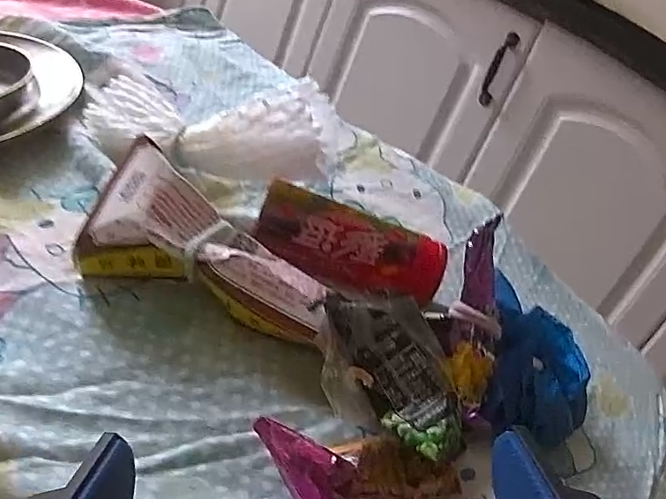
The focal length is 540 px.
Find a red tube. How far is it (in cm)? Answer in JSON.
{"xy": [352, 248], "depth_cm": 24.7}
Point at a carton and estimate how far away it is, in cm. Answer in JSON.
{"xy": [140, 221], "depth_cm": 19.3}
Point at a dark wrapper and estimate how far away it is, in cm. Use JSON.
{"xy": [396, 380], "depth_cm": 18.4}
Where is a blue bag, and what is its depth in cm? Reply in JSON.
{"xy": [537, 380], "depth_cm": 21.4}
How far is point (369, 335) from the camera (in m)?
0.187
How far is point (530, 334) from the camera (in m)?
0.229
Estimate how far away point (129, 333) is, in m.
0.195
